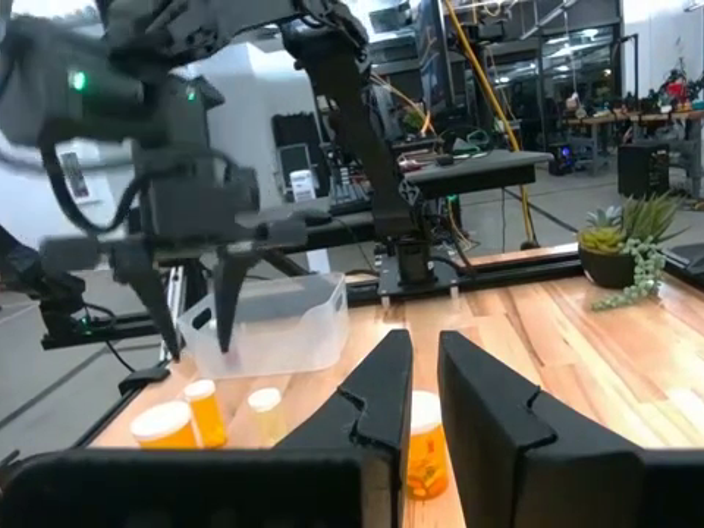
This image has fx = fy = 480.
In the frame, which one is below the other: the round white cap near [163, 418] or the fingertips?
In the frame, the round white cap near [163, 418] is below the fingertips.
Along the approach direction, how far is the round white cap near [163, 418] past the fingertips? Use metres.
0.226 metres.
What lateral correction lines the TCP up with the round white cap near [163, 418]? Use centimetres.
Should be 19.5 centimetres to the left.
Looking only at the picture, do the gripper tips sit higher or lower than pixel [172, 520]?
In the picture, the gripper tips appear higher than pixel [172, 520].
